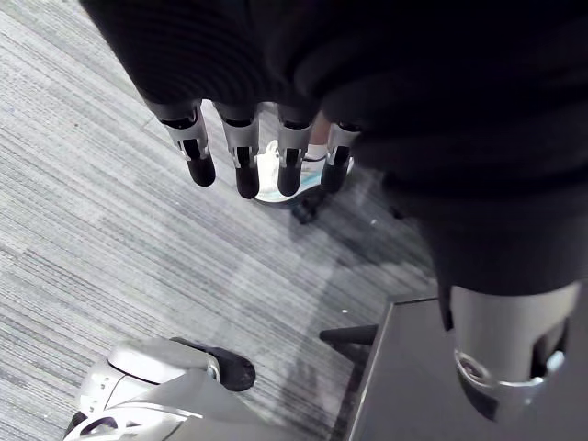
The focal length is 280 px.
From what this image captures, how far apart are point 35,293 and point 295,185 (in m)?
0.583

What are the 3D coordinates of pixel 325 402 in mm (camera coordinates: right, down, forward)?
(55, 385, 618)

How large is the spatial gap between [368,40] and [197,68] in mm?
50

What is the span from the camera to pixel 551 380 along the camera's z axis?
21.9 centimetres

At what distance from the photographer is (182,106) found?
9.9 centimetres

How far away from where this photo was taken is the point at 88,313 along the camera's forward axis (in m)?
0.517

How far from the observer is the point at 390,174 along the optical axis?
0.207ft

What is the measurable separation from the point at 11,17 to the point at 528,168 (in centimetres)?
94.6

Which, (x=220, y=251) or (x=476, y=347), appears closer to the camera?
(x=476, y=347)

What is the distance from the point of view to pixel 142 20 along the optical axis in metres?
0.062

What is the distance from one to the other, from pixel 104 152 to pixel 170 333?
0.400 m

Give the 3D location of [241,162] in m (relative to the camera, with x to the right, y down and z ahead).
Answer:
(-0.037, -0.042, 0.173)

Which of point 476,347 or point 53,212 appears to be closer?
point 476,347

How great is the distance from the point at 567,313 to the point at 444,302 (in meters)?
0.024

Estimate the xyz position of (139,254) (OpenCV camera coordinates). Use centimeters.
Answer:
(-32.7, 5.1, 56.4)

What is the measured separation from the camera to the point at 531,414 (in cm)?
21.8

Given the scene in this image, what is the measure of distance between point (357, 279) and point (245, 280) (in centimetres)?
28.3

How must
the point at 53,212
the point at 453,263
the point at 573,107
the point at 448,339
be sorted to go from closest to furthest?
1. the point at 573,107
2. the point at 453,263
3. the point at 448,339
4. the point at 53,212

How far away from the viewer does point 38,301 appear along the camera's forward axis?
49.5cm

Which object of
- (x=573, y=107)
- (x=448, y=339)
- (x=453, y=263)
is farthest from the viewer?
(x=448, y=339)

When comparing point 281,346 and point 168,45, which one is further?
point 281,346

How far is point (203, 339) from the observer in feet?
1.854

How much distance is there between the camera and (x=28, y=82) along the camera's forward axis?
0.558m
